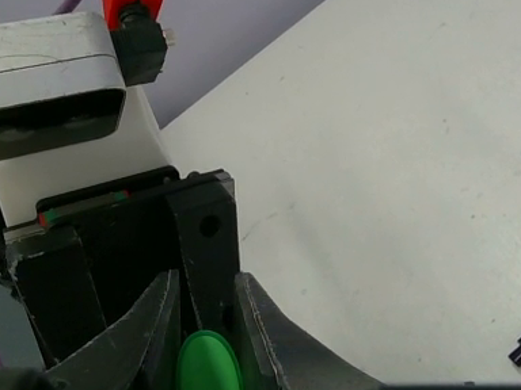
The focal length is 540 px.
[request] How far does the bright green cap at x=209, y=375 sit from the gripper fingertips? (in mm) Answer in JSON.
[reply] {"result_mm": 39}
